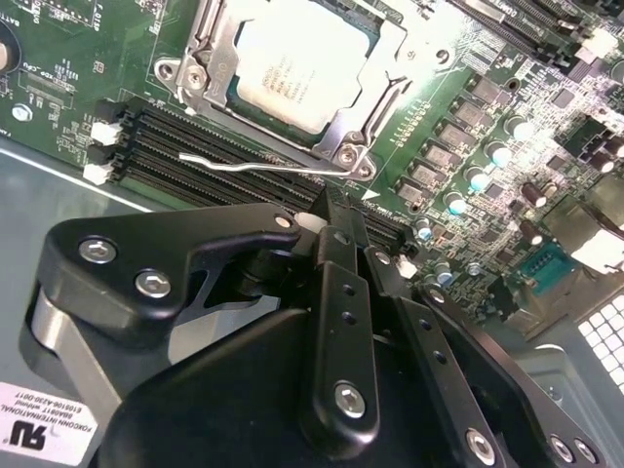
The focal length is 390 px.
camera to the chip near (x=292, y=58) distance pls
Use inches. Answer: 5.7 in
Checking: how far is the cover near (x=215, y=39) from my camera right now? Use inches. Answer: 5.6 in
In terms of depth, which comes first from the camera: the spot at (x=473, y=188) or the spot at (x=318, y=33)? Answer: the spot at (x=318, y=33)
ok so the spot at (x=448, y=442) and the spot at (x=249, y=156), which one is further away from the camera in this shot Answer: the spot at (x=249, y=156)
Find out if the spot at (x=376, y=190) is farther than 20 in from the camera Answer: no
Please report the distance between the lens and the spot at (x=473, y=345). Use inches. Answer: 4.0 in
